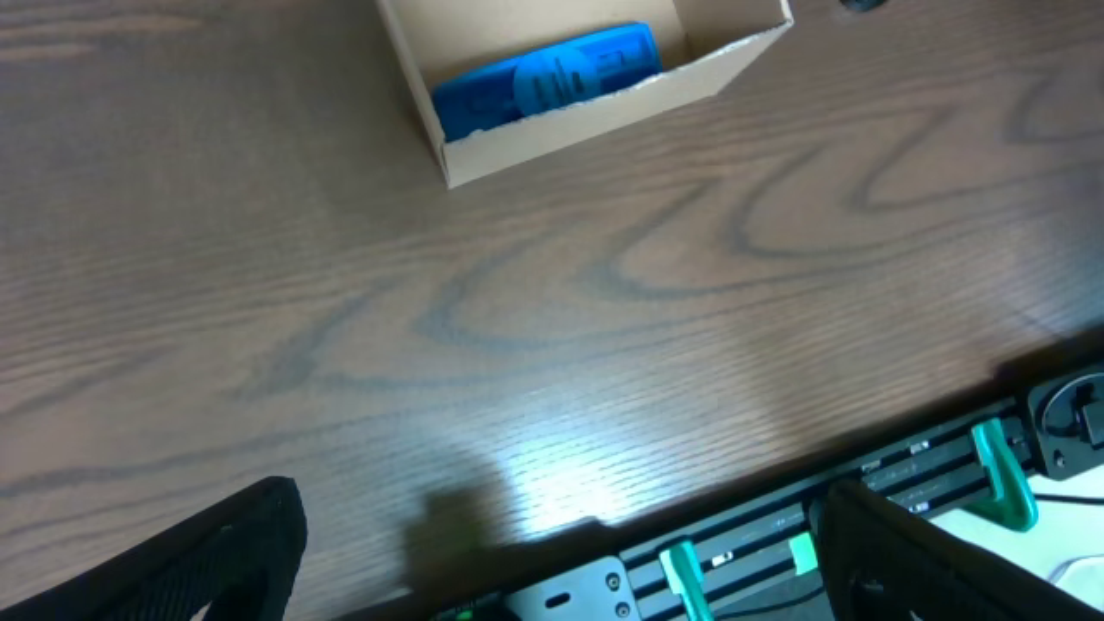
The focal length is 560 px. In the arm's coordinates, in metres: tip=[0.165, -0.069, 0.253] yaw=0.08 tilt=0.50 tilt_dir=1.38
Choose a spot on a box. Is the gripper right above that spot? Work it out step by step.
Box: pixel (454, 35)
Going straight down, the gripper lands at: (492, 375)
Gap right in the picture ~ -0.027 m
Gap up in the picture ~ 0.217 m
Picture right, in the arm's axes = (cos(yaw), sin(yaw)) = (cos(0.08), sin(0.08)) = (0.997, 0.080)
Picture up, in the arm's axes = (-sin(yaw), cos(yaw)) = (-0.080, 0.997)
Move = gap right * picture right + gap up * picture up = -0.027 * (0.997, 0.080) + 0.217 * (-0.080, 0.997) = (-0.044, 0.214) m
Target = tip + move = (0.165, -0.069) + (-0.044, 0.214) = (0.121, 0.145) m
Length of the move = sqrt((-0.044)**2 + 0.214**2) = 0.218 m
Lined up (within 0.02 m)? 0.218 >= 0.02, so no
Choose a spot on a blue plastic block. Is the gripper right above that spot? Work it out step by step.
Blue plastic block: pixel (580, 69)
Going straight down, the gripper lands at: (492, 375)
Gap right in the picture ~ 0.050 m
Gap up in the picture ~ 0.189 m
Picture right, in the arm's axes = (cos(yaw), sin(yaw)) = (cos(0.08), sin(0.08)) = (0.997, 0.080)
Picture up, in the arm's axes = (-sin(yaw), cos(yaw)) = (-0.080, 0.997)
Move = gap right * picture right + gap up * picture up = 0.050 * (0.997, 0.080) + 0.189 * (-0.080, 0.997) = (0.035, 0.192) m
Target = tip + move = (0.165, -0.069) + (0.035, 0.192) = (0.200, 0.123) m
Length of the move = sqrt(0.035**2 + 0.192**2) = 0.195 m
Lined up (within 0.02 m)? 0.195 >= 0.02, so no
